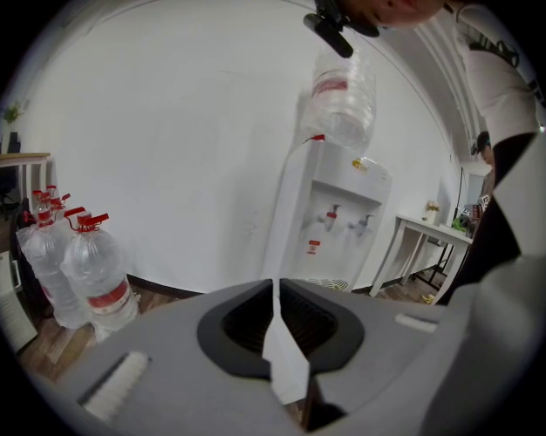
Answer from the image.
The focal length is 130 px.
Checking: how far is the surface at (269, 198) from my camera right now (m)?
Around 0.544 metres.
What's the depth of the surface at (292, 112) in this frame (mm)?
Around 464 millimetres.
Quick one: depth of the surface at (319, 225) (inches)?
Around 13.4 inches.
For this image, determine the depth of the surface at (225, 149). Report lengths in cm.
Around 45.7 centimetres.
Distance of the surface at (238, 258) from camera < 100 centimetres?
Yes.
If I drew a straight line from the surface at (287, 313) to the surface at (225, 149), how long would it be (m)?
Around 0.538 metres.
